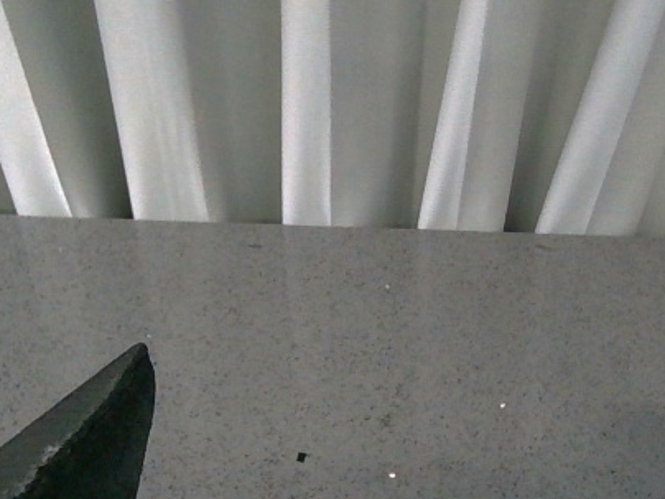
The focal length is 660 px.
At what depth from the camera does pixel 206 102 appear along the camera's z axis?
606mm

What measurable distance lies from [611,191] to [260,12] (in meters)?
0.370

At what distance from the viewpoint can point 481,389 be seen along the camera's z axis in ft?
1.564

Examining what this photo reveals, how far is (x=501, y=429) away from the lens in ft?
1.464

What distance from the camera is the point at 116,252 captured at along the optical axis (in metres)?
0.627

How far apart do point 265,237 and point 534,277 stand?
10.09 inches

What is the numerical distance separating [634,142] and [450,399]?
1.004 feet

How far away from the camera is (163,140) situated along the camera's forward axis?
619 mm

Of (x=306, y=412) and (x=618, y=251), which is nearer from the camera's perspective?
(x=306, y=412)

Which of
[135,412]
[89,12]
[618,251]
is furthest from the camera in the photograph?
[618,251]

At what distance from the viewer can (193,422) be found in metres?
0.454

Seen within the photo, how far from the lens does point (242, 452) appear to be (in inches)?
17.10

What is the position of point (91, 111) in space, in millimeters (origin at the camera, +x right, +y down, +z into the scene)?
(-233, -134, 640)

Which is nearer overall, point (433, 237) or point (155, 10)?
point (155, 10)

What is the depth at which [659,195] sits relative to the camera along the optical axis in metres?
0.645

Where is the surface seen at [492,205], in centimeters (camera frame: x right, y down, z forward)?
(15.8, -4.4, 63.8)

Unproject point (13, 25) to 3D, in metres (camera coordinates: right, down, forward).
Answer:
(-0.264, -0.186, 0.548)

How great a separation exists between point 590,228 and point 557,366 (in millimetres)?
208

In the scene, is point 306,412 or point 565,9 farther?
point 565,9

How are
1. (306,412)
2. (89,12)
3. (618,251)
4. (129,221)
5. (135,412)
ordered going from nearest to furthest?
(135,412) < (306,412) < (89,12) < (618,251) < (129,221)

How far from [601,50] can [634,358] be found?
0.255 m

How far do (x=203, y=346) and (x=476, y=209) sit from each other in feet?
0.968

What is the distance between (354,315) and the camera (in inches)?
21.57
